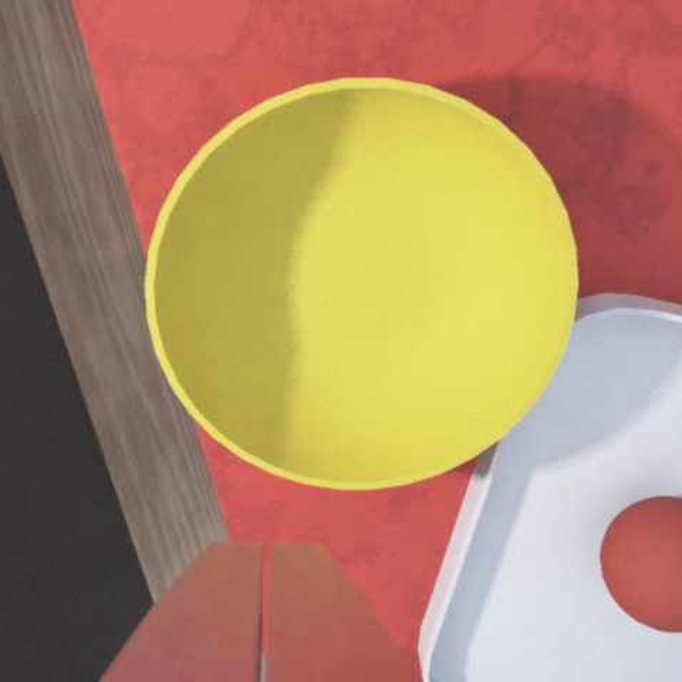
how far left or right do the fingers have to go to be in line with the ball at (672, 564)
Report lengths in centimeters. 15.5 cm to the right.
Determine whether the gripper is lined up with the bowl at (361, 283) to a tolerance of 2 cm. No.
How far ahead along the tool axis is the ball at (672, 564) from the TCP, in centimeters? 19.6 cm.
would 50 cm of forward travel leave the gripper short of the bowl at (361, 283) No.
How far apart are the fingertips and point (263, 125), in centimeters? 22.3 cm.
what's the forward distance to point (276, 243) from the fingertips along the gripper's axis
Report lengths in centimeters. 24.9 cm.
